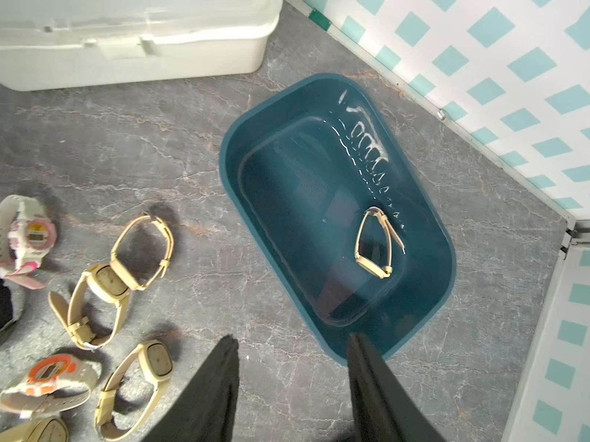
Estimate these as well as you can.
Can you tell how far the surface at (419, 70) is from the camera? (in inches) 13.3 in
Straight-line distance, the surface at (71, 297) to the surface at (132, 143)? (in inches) 5.9 in
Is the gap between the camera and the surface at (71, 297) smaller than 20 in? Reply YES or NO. YES
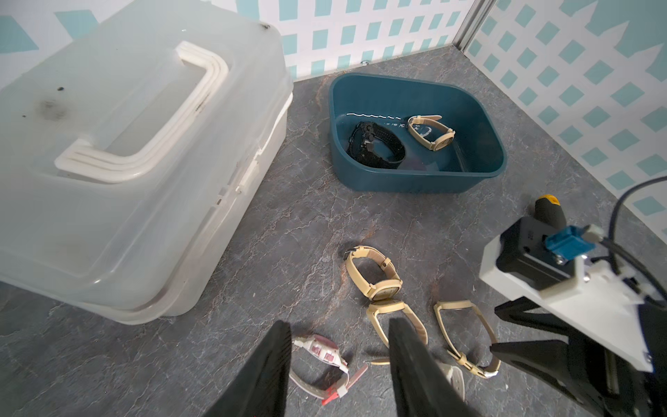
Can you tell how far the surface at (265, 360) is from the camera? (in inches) 2.8 in
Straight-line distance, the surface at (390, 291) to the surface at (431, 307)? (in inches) 2.4 in
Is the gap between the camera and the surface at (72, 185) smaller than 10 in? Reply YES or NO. YES
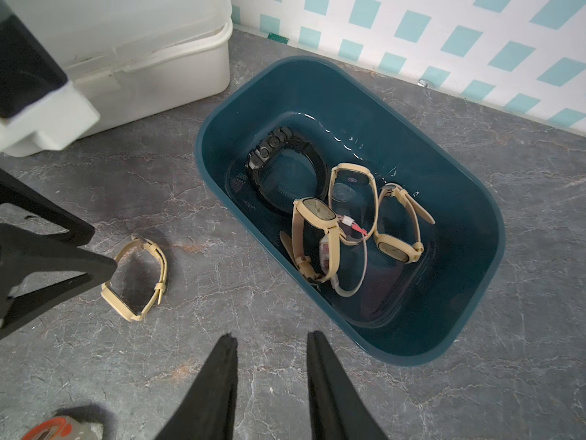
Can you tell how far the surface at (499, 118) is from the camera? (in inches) 13.2 in
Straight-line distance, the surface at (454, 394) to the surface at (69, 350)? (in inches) 13.2 in
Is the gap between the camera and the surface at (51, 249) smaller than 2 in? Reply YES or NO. NO
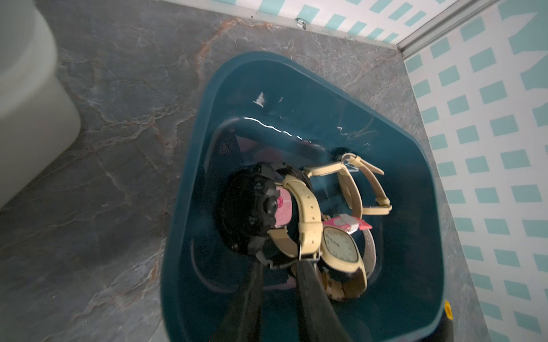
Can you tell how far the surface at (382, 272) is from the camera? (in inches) 8.9 in
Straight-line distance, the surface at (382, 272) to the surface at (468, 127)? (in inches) 14.8 in
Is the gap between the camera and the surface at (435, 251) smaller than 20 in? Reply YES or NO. YES
